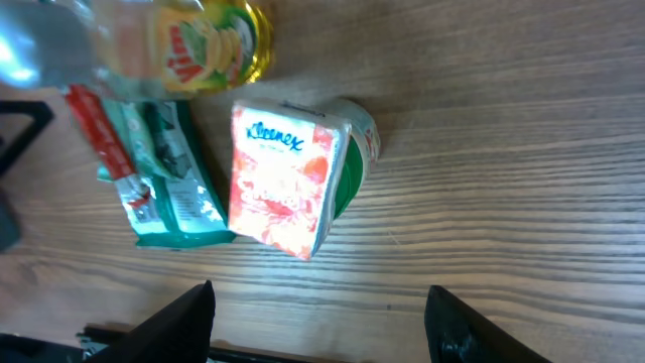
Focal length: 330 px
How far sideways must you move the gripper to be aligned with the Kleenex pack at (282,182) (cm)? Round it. left 2
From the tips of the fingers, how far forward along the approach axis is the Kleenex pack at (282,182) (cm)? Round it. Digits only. 7
